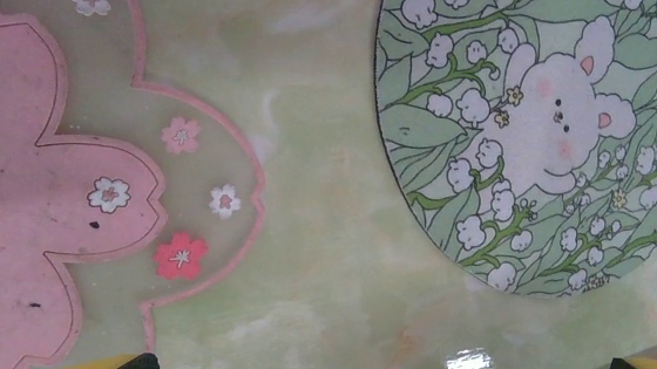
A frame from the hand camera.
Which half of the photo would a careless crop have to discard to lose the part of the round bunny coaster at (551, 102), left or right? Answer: right
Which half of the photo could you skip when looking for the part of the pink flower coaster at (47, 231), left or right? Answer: right
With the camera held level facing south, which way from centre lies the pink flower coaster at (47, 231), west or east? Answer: east
